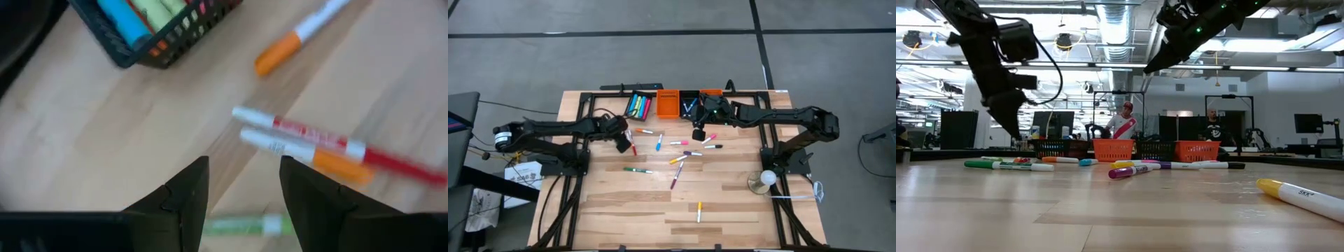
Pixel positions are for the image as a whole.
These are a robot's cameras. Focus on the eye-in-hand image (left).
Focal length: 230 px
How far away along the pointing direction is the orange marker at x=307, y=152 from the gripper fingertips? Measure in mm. Approximately 37mm.
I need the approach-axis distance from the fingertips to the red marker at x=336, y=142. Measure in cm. Approximately 3.8cm.
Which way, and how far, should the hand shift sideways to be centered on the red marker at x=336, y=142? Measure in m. 0.062m to the right.
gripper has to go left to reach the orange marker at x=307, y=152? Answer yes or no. No.
